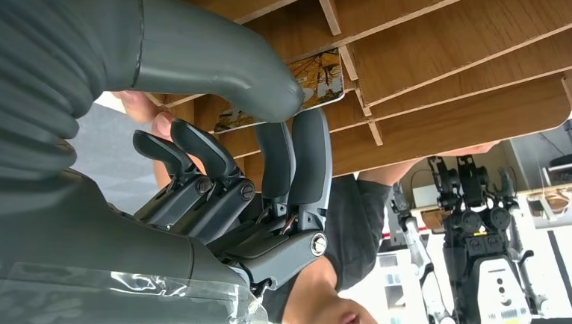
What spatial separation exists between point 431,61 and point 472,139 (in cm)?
5.3

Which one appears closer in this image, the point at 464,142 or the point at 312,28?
the point at 312,28

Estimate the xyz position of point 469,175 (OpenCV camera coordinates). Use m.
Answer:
(1.091, 0.082, 1.872)

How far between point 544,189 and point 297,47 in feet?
8.71

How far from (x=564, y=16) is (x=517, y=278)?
195.3cm

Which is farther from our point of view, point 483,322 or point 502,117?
point 483,322

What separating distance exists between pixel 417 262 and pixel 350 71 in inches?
70.18

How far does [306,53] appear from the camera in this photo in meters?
0.12

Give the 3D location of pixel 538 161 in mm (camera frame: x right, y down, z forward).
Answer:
(1853, -3, 2294)

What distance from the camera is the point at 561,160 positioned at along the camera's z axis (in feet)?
7.12

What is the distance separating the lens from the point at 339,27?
11.7 cm

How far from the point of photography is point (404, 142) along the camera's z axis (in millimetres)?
169

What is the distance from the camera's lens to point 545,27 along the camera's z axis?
11.2 cm

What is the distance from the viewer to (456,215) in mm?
1748

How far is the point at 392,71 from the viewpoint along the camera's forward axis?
0.13m

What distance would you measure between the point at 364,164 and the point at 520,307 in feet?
6.11

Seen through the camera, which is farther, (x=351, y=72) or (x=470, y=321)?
(x=470, y=321)

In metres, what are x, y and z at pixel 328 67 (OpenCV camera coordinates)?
(0.016, -0.036, 0.123)

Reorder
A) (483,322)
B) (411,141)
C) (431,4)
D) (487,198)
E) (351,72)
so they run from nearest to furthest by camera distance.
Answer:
1. (431,4)
2. (351,72)
3. (411,141)
4. (483,322)
5. (487,198)

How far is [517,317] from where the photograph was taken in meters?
1.48

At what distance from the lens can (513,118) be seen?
149mm

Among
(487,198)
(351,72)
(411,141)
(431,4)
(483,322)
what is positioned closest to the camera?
(431,4)

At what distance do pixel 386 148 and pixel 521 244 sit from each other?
2093 mm
